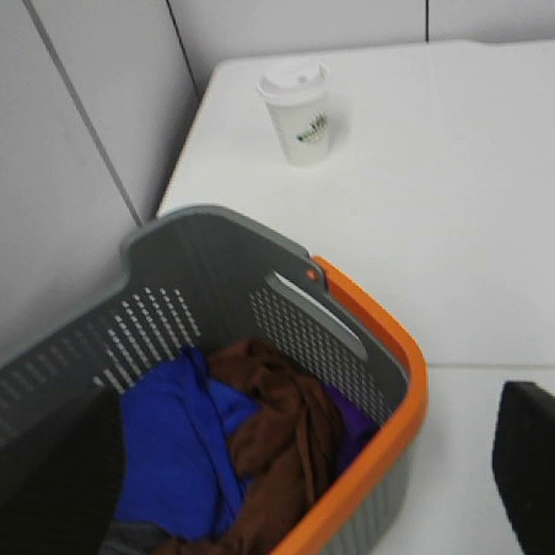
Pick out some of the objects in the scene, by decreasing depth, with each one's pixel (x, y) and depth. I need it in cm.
- white paper cup: [295, 92], 71.1 cm
- purple cloth: [360, 427], 48.7 cm
- blue cloth: [179, 478], 46.3 cm

